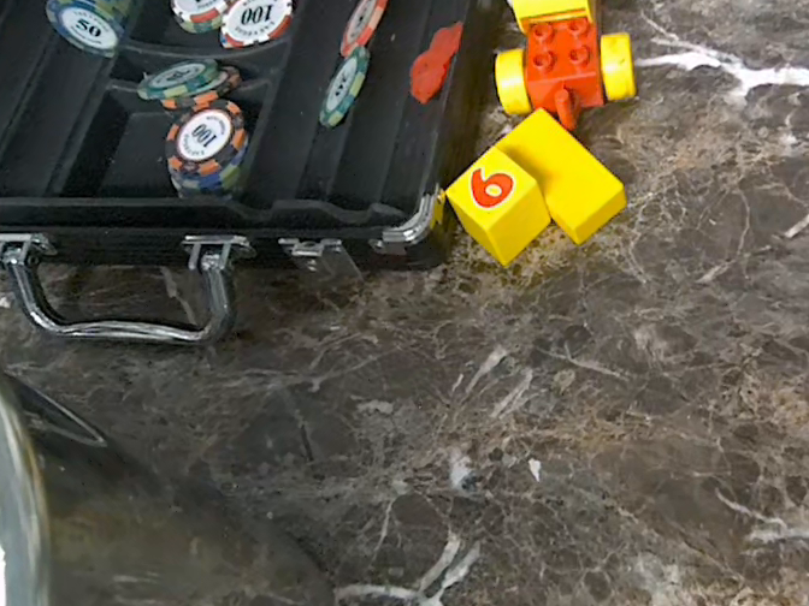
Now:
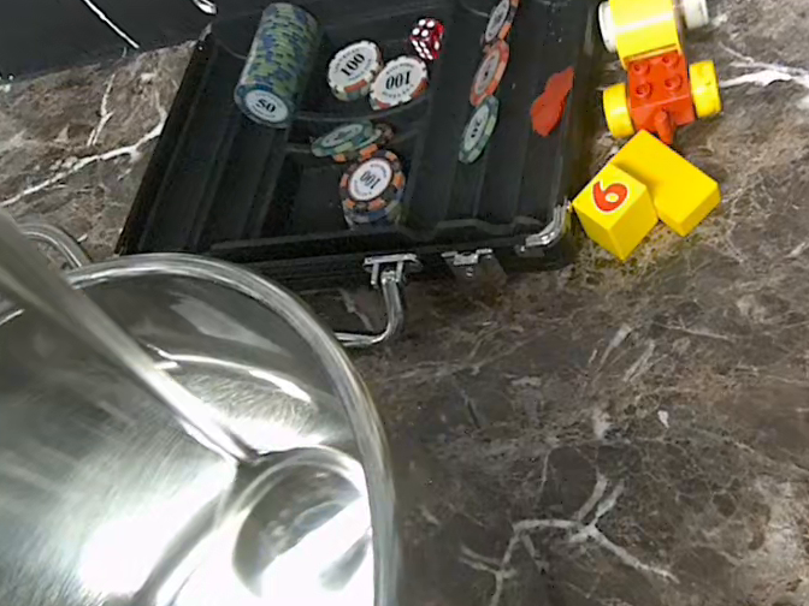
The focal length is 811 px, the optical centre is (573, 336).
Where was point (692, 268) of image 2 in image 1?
[586, 285]
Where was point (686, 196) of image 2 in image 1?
[585, 196]
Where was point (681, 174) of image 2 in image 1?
[581, 169]
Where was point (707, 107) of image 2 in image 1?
[619, 89]
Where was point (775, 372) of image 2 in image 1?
[672, 423]
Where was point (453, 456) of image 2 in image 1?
[276, 493]
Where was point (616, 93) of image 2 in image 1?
[513, 60]
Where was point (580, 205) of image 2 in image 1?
[455, 195]
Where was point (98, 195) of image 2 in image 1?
out of view
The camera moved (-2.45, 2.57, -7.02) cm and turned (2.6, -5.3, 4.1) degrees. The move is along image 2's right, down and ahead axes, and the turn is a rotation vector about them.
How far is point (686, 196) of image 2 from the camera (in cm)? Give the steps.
Match in image 1: (585, 196)
Lens distortion: small, but non-square pixels can throw off triangulation
Estimated depth: about 40.8 cm
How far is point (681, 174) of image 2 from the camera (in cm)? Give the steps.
Match in image 1: (581, 169)
Lens distortion: small, but non-square pixels can throw off triangulation
Estimated depth: about 41.4 cm
